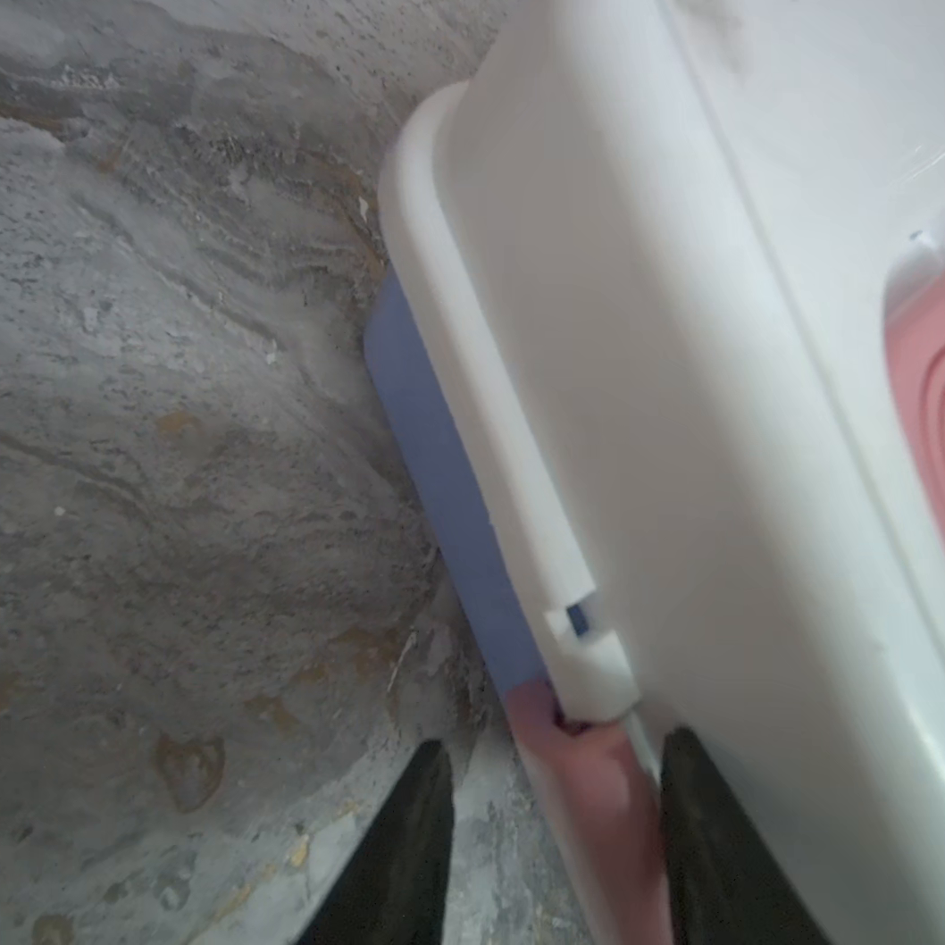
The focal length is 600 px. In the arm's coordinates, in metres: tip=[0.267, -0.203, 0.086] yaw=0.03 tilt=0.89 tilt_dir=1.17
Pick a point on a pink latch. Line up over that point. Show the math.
Pink latch: pixel (587, 773)
Where the gripper would land: (549, 773)
Offset right in the picture: about 0.005 m
Offset up in the picture: about 0.000 m
Picture right, in the arm's axes = (cos(yaw), sin(yaw)) = (cos(0.03), sin(0.03)) = (1.000, 0.030)
Picture up, in the arm's axes = (-sin(yaw), cos(yaw)) = (-0.030, 1.000)
Move = offset right * picture right + offset up * picture up = 0.005 * (1.000, 0.030) + 0.000 * (-0.030, 1.000) = (0.005, 0.000) m
Target = tip + move = (0.267, -0.203) + (0.005, 0.000) = (0.272, -0.203) m
Distance to move = sqrt(0.005^2 + 0.000^2) = 0.005 m
Lined up before the move (within 0.02 m)? 0.005 < 0.02, so yes
